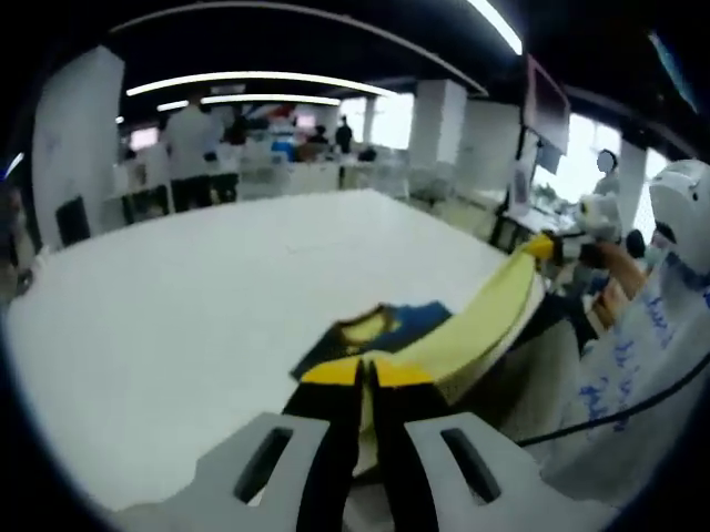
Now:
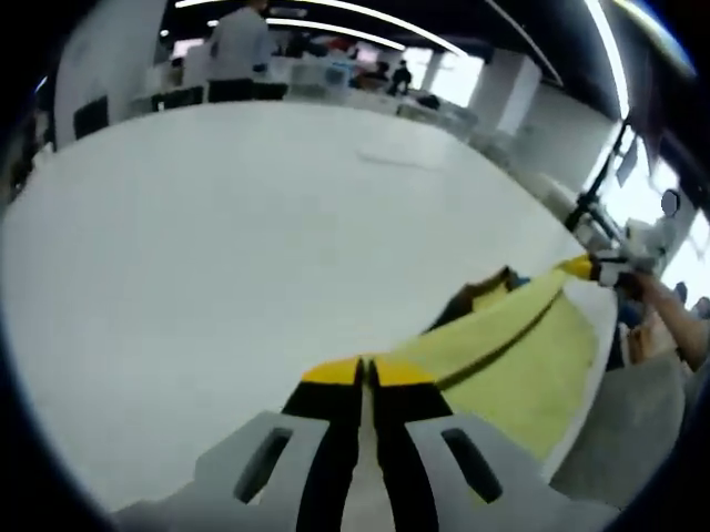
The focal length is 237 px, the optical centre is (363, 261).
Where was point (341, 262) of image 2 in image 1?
[276, 323]
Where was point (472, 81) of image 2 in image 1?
[407, 118]
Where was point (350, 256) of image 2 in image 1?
[281, 320]
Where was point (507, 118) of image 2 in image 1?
[443, 146]
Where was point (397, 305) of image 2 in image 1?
[304, 339]
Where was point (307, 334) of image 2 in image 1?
[263, 356]
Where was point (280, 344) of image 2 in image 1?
[252, 361]
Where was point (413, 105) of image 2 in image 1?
[352, 164]
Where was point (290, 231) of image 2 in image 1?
[251, 312]
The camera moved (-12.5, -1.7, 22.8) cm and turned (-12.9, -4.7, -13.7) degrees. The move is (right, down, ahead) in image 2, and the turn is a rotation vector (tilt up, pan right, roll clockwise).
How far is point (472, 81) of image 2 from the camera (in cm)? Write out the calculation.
In image 1: (407, 118)
Lens distortion: too large to triangulate
Estimated depth ~ 333.1 cm
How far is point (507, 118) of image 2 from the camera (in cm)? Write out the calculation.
In image 1: (443, 146)
Lens distortion: too large to triangulate
Estimated depth ~ 305.7 cm
